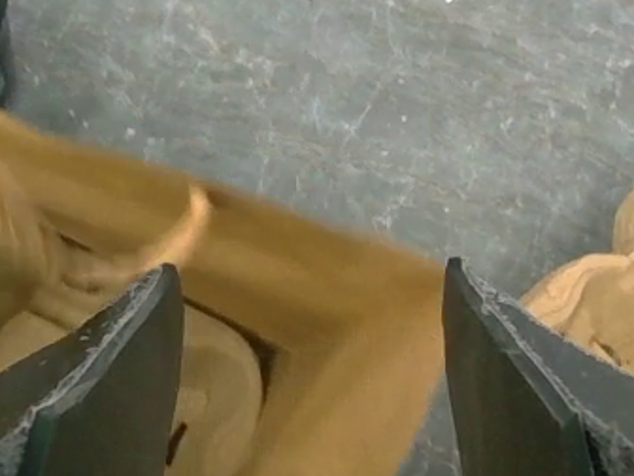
Seen from the camera, point column 631, row 2 lies further off than point column 259, row 135 by about 7.4 cm.
Point column 465, row 322 lies at roughly 12.7 cm from the camera.
The image puts point column 146, row 42 at a depth of 49.2 cm.
When point column 372, row 85 and point column 538, row 380 are compared by distance to the camera, the closer is point column 538, row 380.
Relative to the camera, point column 427, row 19 sits at a depth of 52.9 cm.
The actual distance between point column 631, row 2 and point column 538, row 380 is close to 53.9 cm.
The distance of point column 427, row 19 from point column 372, row 85 is about 6.4 cm.
